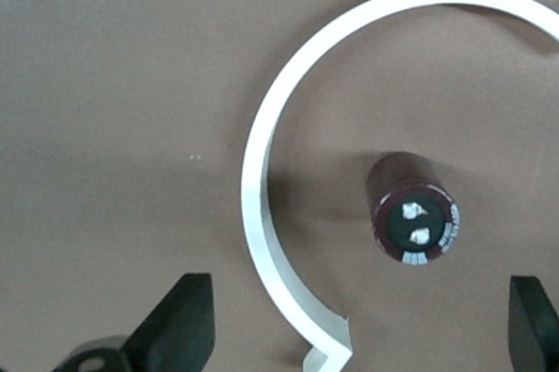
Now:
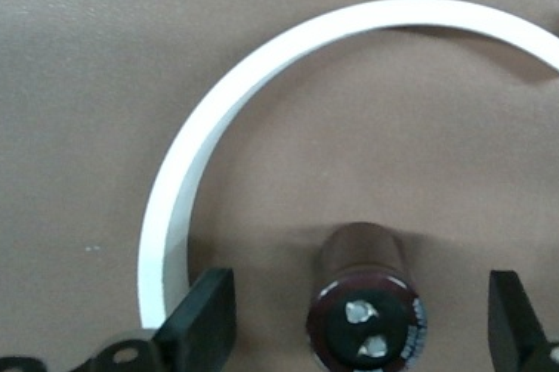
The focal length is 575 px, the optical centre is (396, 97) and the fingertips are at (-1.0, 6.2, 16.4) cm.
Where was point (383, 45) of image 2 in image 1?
[432, 16]
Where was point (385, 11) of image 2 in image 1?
out of view
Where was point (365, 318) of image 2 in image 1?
[415, 215]
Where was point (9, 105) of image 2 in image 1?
[139, 40]
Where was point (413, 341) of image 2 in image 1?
[448, 234]
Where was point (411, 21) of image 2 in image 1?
[457, 1]
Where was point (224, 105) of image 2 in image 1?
[310, 59]
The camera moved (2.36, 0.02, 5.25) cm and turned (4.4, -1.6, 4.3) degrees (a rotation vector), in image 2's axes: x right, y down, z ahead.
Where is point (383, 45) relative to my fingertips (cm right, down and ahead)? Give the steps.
Match in image 1: (432, 16)
Lens distortion: small
Corrected for the turn = (432, 16) rotated by (-4.4, 1.6, -4.3) degrees = (443, 57)
Disparity in x = 443 - 383 = 60 px
Pixels from centre = 443 - 396 = 47 px
Depth = (focal length × move right - pixels from centre × move ahead) / disparity = (575 × 2.36 - 47 × 5.25) / 60 = (1357 - 246.75) / 60 = 1110.25 / 60 = 18.5 cm
Right of the camera = (x - centre x) × depth / focal length = (383 - 396) × 18.5 / 575 = -0.4 cm
Down from the camera = (y - centre y) × depth / focal length = (45 - 97) × 18.5 / 575 = -1.7 cm
From the fingertips = (right, down, depth) - fingertips = (-0.4, -1.7, 18.5) - (-1.0, 6.2, 16.4) = (0.6, -7.9, 2.1) cm
Between the fingers? no
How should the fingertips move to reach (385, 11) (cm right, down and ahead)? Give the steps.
Match in image 1: out of view, so can't triangulate
Depth ≈ 16.1 cm
Right of the camera = (x - centre x) × depth / focal length = (385 - 396) × 16.1 / 575 = -0.3 cm
Down from the camera = (y - centre y) × depth / focal length = (11 - 97) × 16.1 / 575 = -2.4 cm
From the fingertips = (right, down, depth) - fingertips = (-0.3, -2.4, 16.1) - (-1.0, 6.2, 16.4) = (0.7, -8.6, -0.3) cm
Between the fingers? no
